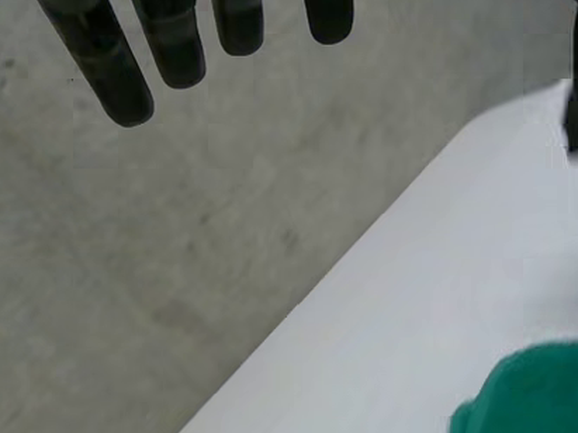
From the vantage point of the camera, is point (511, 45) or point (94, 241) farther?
point (511, 45)

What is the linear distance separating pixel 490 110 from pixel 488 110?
0.062m

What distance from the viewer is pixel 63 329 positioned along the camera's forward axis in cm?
60.8

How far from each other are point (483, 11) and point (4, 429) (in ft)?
3.235

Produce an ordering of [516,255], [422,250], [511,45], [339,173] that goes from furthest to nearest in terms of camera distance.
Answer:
[511,45]
[339,173]
[422,250]
[516,255]

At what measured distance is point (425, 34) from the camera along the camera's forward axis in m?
0.932

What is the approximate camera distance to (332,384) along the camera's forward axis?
0.499 metres

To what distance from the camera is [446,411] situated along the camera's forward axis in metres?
0.368

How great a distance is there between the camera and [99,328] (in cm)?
62.5

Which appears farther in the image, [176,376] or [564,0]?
[564,0]

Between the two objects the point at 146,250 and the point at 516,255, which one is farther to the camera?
the point at 146,250

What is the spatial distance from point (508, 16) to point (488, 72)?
146 mm

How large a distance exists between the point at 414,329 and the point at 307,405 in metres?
0.120

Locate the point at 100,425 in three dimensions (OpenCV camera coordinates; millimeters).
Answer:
(-203, 228, 611)

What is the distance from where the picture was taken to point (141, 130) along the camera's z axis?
67.8 cm

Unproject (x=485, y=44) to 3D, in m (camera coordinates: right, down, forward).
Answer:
(0.367, -0.321, 1.009)

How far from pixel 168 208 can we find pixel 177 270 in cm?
7.5

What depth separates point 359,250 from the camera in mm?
757

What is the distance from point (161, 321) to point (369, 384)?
11.59 inches

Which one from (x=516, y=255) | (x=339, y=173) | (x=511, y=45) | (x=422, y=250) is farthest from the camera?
(x=511, y=45)

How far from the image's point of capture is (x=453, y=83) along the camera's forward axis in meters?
0.953

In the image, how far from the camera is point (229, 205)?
28.30 inches

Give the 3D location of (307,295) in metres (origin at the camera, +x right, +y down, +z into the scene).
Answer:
(0.026, 0.108, 0.745)
